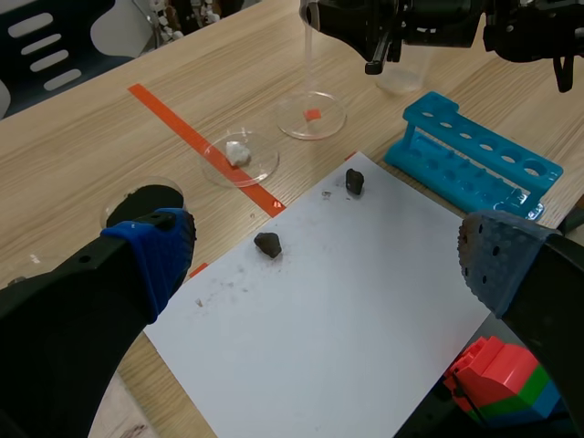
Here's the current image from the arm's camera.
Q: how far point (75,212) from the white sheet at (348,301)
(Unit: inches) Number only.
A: 12.2
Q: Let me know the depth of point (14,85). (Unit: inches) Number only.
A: 37.4
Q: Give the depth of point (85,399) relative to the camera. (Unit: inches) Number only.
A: 3.0
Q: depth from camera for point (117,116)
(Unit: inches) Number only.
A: 19.0
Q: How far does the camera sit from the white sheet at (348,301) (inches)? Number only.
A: 12.8
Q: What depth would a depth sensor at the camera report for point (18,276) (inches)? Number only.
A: 13.6
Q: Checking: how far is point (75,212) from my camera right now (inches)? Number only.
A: 15.4
